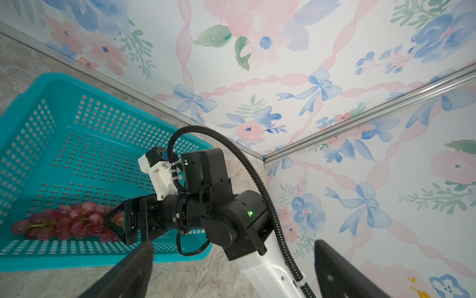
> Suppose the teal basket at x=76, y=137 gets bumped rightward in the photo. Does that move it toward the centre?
yes
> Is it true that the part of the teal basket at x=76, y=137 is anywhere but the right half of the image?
yes
